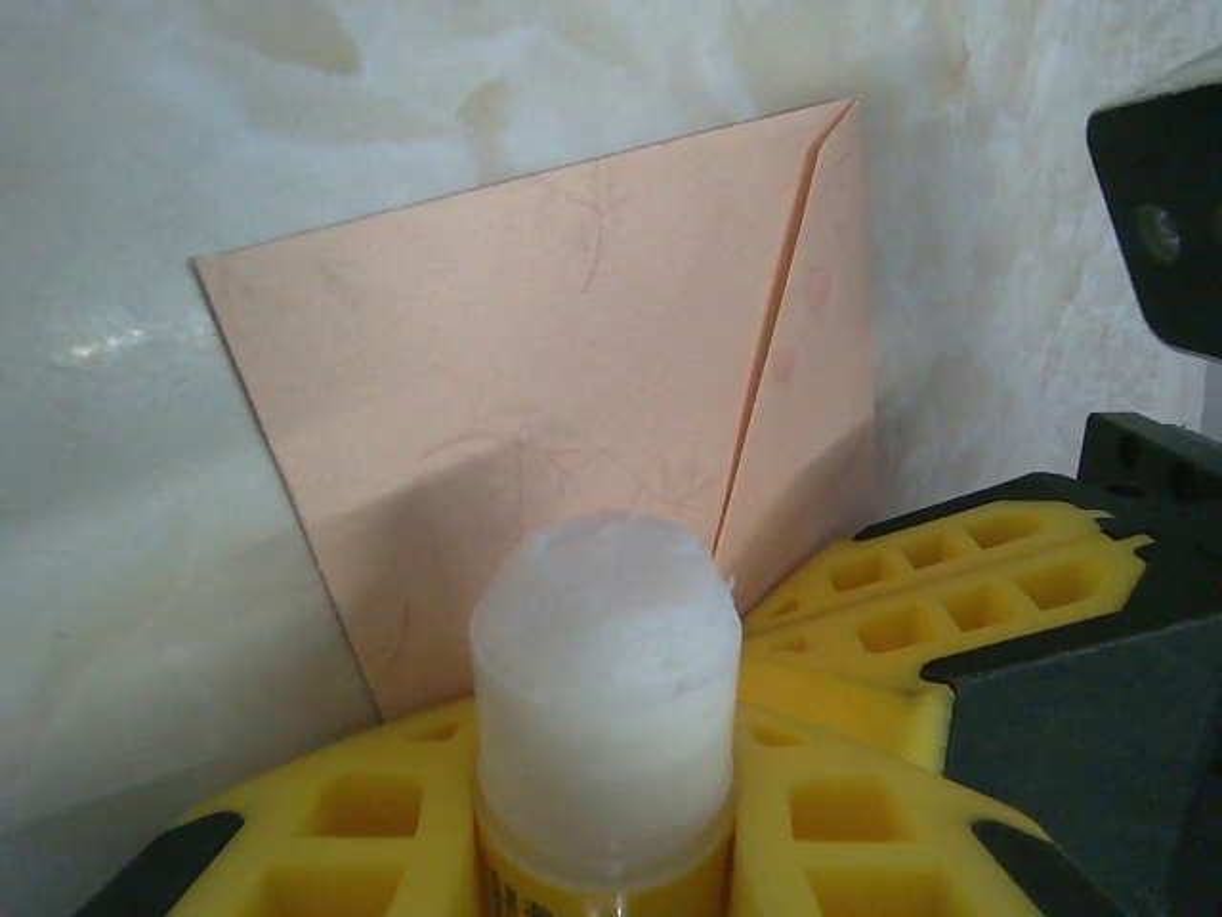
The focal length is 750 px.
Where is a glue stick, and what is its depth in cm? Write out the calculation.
Pixel: (604, 625)
Endpoints: (480, 715), (732, 715)
Span in pixels = 732 − 480 = 252 px
Real span ≈ 2.0 cm
Depth = focal length × real span / span in pixels = 750 × 2.0 / 252 = 6.0 cm
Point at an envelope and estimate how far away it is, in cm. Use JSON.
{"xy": [631, 333], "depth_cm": 10.2}
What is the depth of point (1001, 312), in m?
0.204
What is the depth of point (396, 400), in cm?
8.0
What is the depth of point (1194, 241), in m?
0.106
